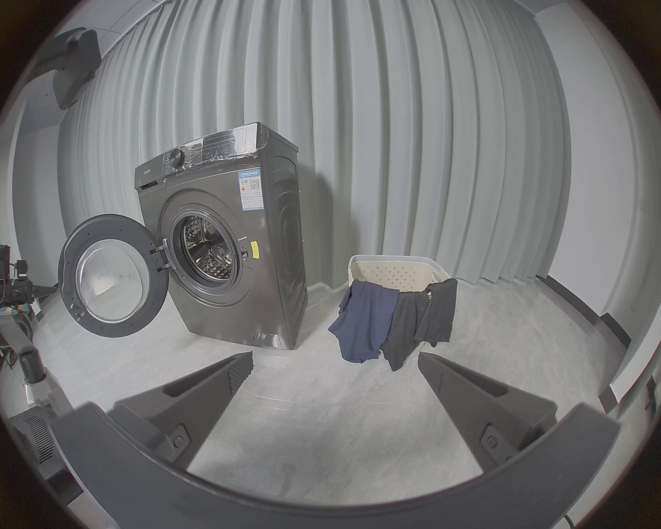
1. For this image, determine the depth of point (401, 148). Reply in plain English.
About 82.1 cm from the camera.
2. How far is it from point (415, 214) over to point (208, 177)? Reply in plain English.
About 104.7 cm apart.
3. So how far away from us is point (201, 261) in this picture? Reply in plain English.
71.1 cm from the camera.
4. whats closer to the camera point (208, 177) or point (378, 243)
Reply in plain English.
I'd say point (208, 177).
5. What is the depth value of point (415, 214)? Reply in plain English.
I'd say 100.9 cm.
